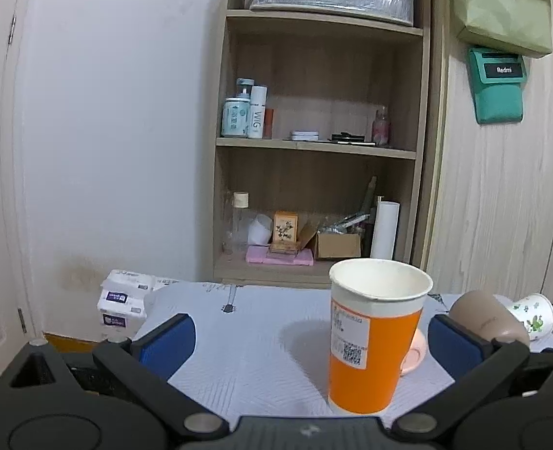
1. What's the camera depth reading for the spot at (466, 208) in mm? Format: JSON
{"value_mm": 740}
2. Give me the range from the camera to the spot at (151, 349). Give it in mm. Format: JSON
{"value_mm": 108}
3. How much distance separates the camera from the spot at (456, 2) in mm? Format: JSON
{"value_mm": 581}
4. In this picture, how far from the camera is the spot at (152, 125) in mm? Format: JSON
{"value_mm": 1095}
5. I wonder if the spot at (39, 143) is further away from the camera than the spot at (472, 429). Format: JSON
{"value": true}
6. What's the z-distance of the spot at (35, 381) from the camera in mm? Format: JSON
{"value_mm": 76}
